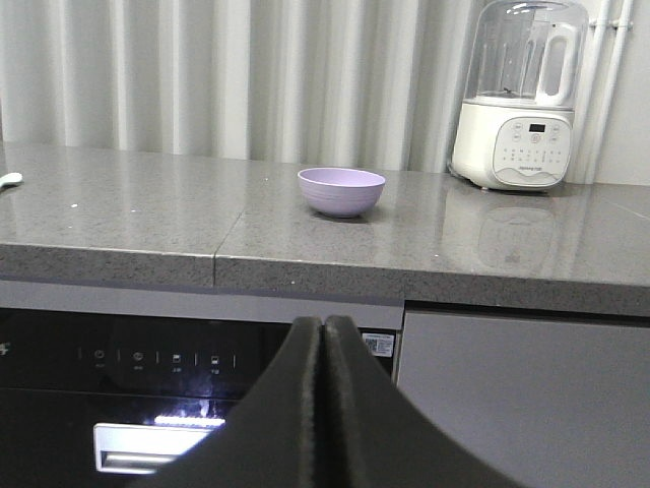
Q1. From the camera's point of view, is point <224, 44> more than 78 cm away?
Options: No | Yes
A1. Yes

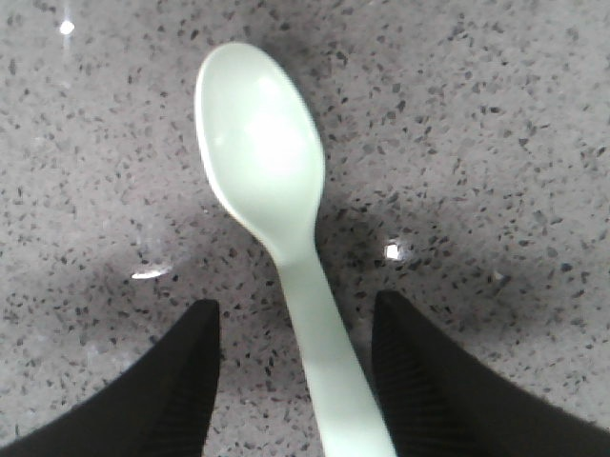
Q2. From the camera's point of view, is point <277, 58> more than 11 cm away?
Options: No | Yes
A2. Yes

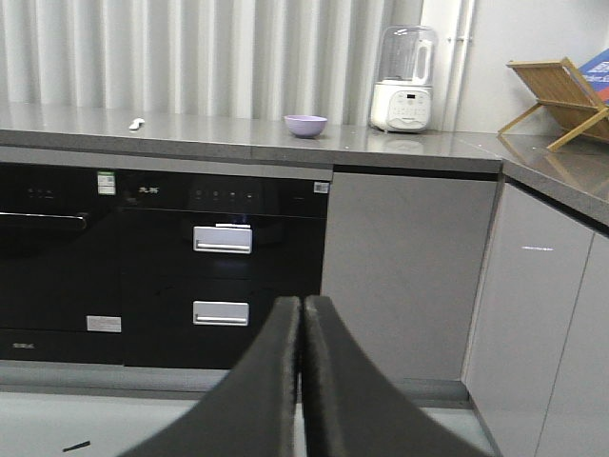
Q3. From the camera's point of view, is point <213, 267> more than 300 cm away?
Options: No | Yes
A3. No

